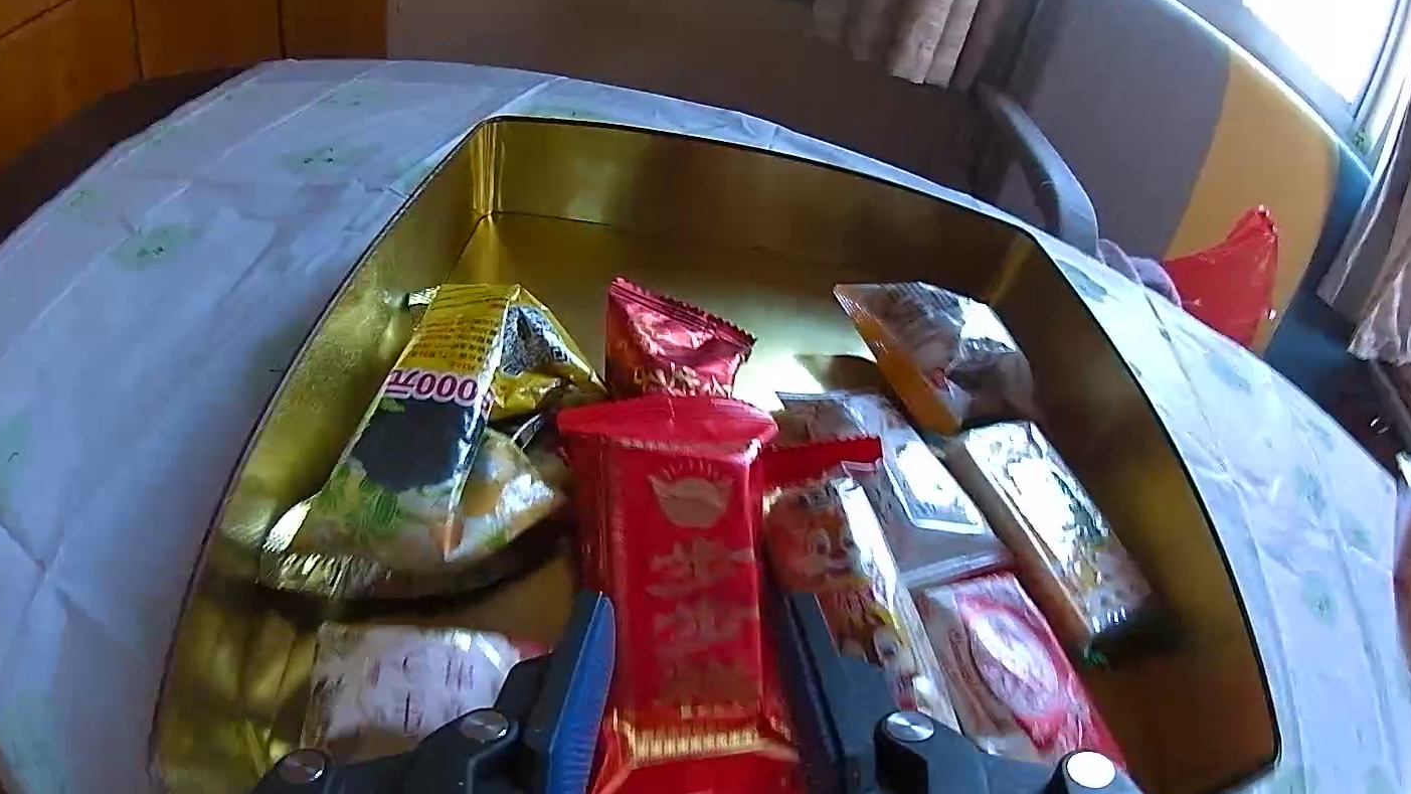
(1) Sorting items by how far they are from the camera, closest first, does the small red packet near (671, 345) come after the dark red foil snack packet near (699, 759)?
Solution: Yes
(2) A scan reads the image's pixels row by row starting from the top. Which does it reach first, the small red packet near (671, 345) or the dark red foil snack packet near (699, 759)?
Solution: The small red packet
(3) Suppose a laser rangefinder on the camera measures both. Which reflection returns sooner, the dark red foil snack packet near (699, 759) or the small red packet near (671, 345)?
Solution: The dark red foil snack packet
